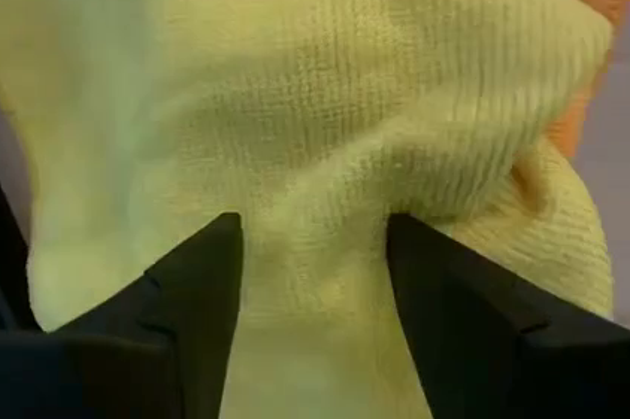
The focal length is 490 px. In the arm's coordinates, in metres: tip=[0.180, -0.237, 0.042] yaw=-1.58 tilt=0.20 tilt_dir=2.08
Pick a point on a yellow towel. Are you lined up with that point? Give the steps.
Yellow towel: at (311, 293)
Spot straight below the gripper: (323, 224)
Offset right in the picture ≈ -0.002 m
Offset up in the picture ≈ -0.019 m
Picture right, in the arm's axes = (cos(yaw), sin(yaw)) = (cos(-1.58), sin(-1.58)) = (-0.009, -1.000)
Picture up, in the arm's axes = (-sin(yaw), cos(yaw)) = (1.000, -0.009)
Move = offset right · picture right + offset up · picture up = -0.002 · (-0.009, -1.000) + (-0.019) · (1.000, -0.009) = (-0.019, 0.002) m
New position = tip + move = (0.180, -0.237) + (-0.019, 0.002) = (0.161, -0.235) m
Length of the move = √((-0.019)² + 0.002²) = 0.019 m
Lined up (within 0.02 m)? 0.019 < 0.02, so yes
